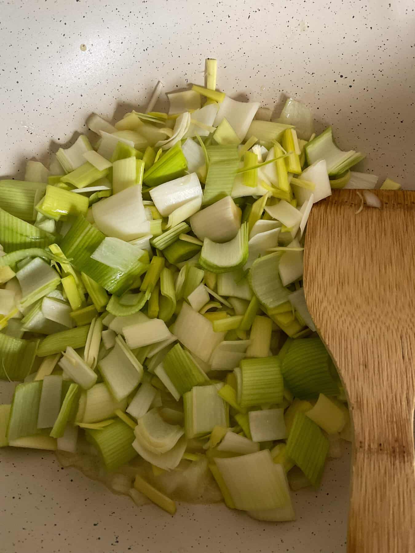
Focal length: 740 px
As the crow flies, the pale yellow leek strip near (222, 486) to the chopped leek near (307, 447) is 4.0 cm.
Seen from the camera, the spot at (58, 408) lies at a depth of 31.6 cm.
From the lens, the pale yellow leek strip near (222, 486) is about 31.0 cm away.
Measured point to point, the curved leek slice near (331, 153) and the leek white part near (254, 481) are 15.7 cm apart.
